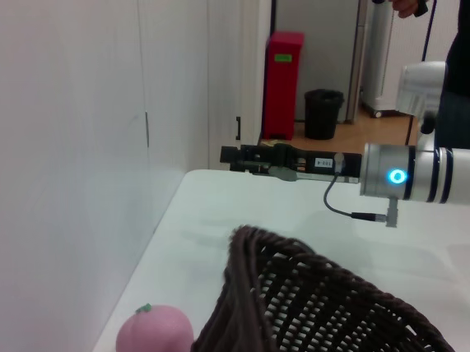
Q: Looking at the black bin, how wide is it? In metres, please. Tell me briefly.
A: About 0.14 metres across.
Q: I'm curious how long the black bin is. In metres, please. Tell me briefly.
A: It measures roughly 0.22 metres.
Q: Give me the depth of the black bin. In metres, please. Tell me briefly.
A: It's about 2.19 metres away.
